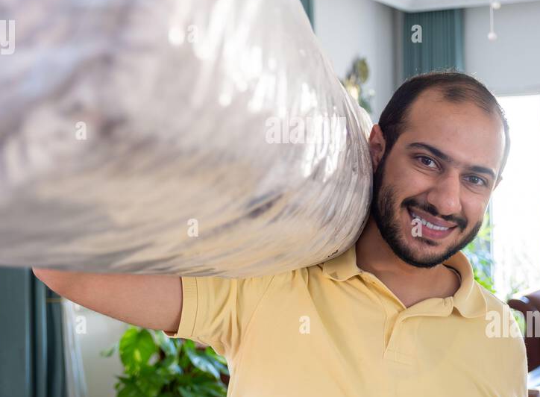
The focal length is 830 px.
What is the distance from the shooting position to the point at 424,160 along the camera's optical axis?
2.79 feet

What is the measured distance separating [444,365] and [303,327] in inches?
7.4

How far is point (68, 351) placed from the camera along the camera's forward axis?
153 inches

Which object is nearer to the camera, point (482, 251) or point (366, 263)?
point (366, 263)

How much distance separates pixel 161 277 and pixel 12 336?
297 cm

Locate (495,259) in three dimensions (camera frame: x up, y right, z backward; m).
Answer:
(-0.55, 2.03, -7.41)

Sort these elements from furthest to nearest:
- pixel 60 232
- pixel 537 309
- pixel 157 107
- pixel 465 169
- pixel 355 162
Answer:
pixel 537 309
pixel 465 169
pixel 355 162
pixel 60 232
pixel 157 107

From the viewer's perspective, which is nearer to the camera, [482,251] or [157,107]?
[157,107]

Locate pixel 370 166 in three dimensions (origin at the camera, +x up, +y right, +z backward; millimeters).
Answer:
(22, 71, -583)

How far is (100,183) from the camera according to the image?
0.73ft

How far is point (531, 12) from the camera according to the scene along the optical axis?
719 cm

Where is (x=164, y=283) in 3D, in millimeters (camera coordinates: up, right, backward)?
(-90, -112, -894)

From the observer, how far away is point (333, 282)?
3.43ft

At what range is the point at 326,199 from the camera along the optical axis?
16.0 inches

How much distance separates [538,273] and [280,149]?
741 centimetres

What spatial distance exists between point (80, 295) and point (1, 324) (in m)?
3.06

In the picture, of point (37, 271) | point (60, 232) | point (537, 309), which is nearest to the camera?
point (60, 232)

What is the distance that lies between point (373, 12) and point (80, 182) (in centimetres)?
723

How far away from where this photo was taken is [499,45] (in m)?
7.37

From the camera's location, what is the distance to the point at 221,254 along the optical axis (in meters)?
0.34

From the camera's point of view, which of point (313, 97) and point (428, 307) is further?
point (428, 307)

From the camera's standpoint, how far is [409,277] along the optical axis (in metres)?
1.12

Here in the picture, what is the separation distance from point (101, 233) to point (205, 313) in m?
0.73
